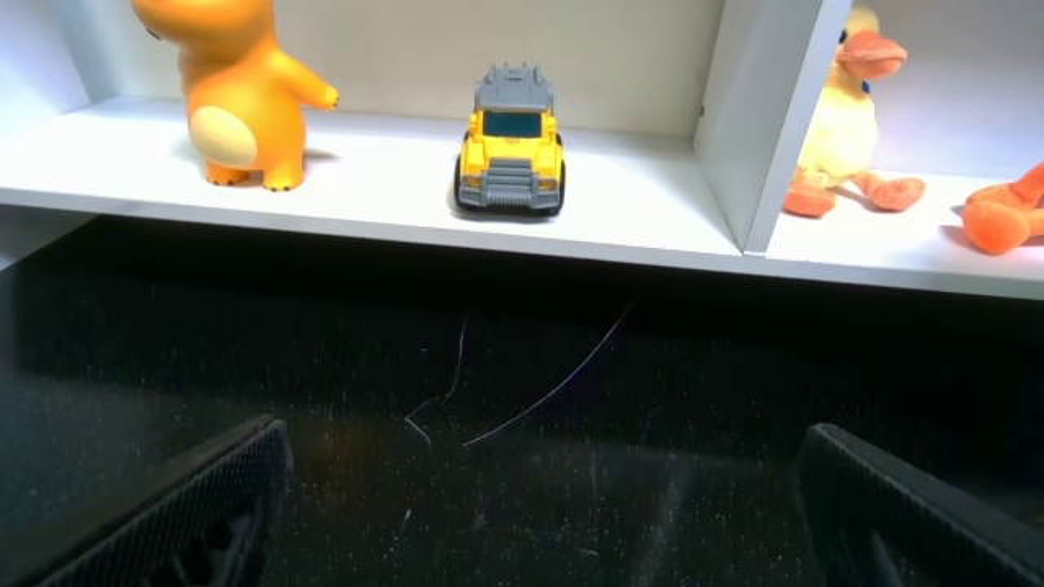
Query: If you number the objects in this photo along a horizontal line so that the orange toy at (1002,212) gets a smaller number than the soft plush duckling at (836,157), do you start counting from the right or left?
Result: right
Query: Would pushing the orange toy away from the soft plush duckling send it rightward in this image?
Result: yes
